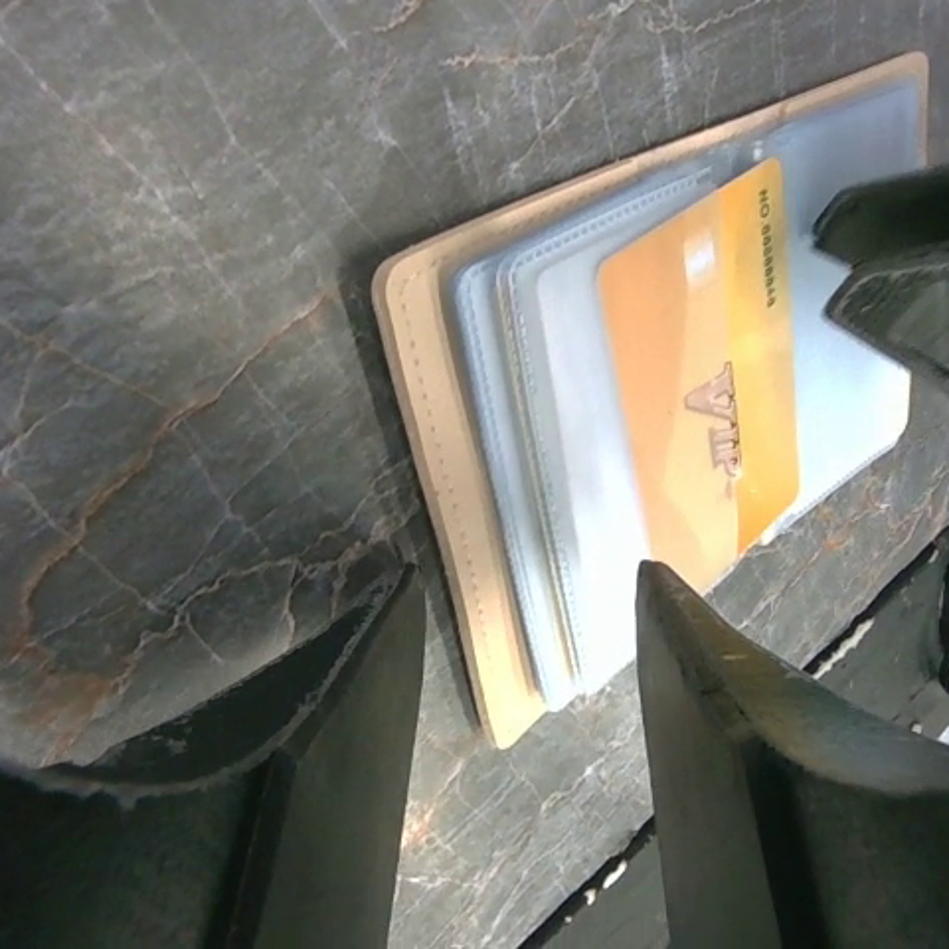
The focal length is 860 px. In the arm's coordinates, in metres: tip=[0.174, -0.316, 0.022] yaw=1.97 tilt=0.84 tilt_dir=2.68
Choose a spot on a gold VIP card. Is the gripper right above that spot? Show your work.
Gold VIP card: pixel (694, 287)
Going straight down, the gripper lands at: (497, 567)
Error right in the picture ≈ 0.047 m
Error up in the picture ≈ 0.045 m
Picture right, in the arm's axes = (cos(yaw), sin(yaw)) = (cos(1.97), sin(1.97)) = (-0.389, 0.921)
Picture up, in the arm's axes = (-sin(yaw), cos(yaw)) = (-0.921, -0.389)
Move = error right × picture right + error up × picture up = 0.047 × (-0.389, 0.921) + 0.045 × (-0.921, -0.389) = (-0.060, 0.026) m
Target = tip + move = (0.174, -0.316) + (-0.060, 0.026) = (0.114, -0.290) m
Length of the move = √((-0.060)² + 0.026²) = 0.065 m
Lined up (within 0.02 m)? 0.065 ≥ 0.02, so no
